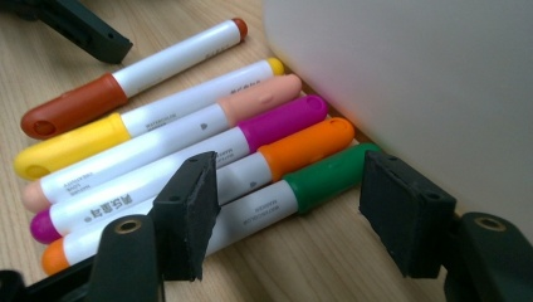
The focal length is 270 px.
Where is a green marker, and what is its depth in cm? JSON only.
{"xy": [296, 191], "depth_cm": 10.9}
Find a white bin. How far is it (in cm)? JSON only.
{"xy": [407, 82], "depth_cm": 9.4}
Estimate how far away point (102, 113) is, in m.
0.143
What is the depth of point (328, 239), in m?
0.113
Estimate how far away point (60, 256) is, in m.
0.095
